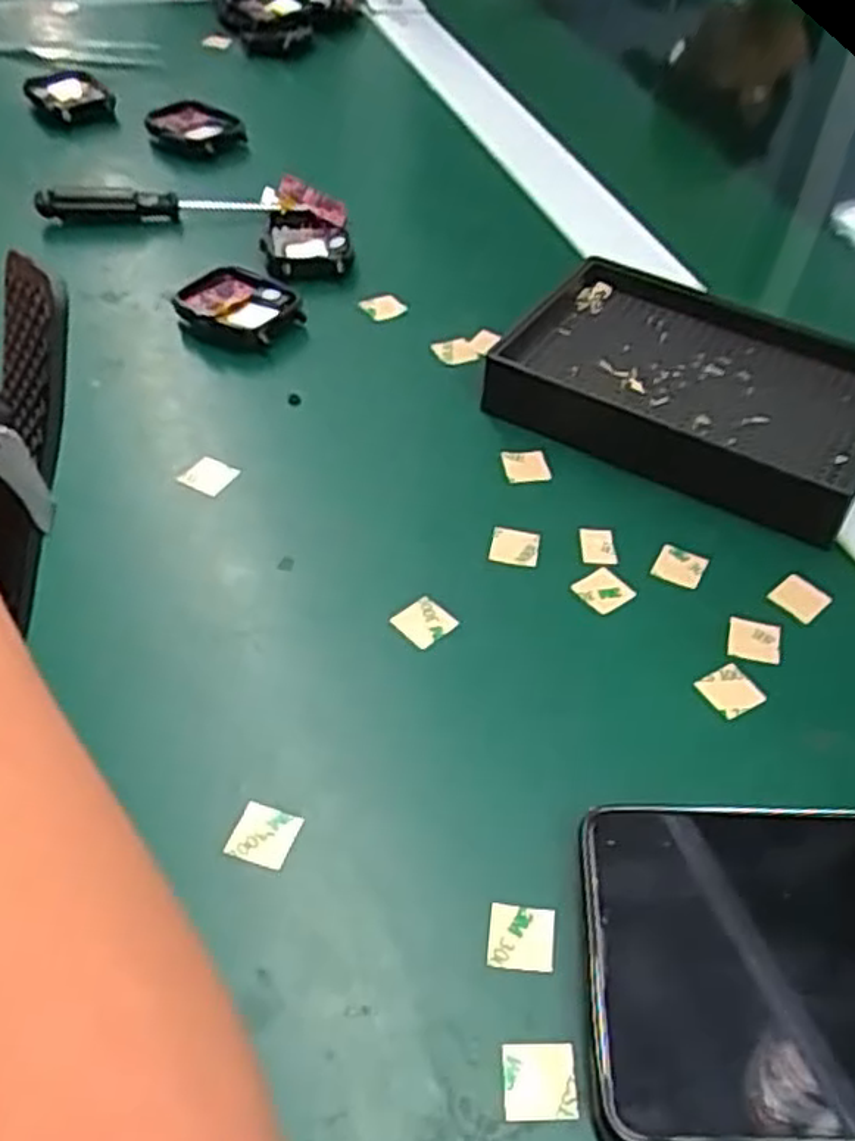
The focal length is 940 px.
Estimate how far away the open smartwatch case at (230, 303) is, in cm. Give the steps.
Edge pixels: (177, 292), (301, 326)
Actual span ≈ 5.2 cm
Span in pixels = sqrt((301 - 177)^2 + (326 - 292)^2) = 129 px
Depth = focal length * actual span / span in pixels = 940 * 5.2 / 129 = 37.9 cm
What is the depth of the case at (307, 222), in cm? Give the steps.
Edge pixels: (289, 175), (289, 281)
Actual span ≈ 4.6 cm
Span in pixels = 281 - 175 = 106 px
Depth = focal length * actual span / span in pixels = 940 * 4.6 / 106 = 40.8 cm
